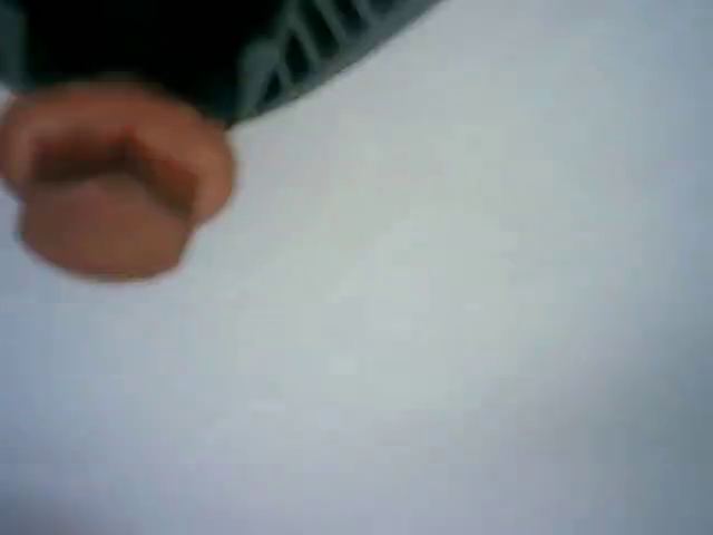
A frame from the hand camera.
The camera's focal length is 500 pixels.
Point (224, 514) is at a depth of 8.1 inches.
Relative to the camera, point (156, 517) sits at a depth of 8.2 inches.
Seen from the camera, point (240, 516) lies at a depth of 8.0 inches.
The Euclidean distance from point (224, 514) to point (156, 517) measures 1.2 inches.
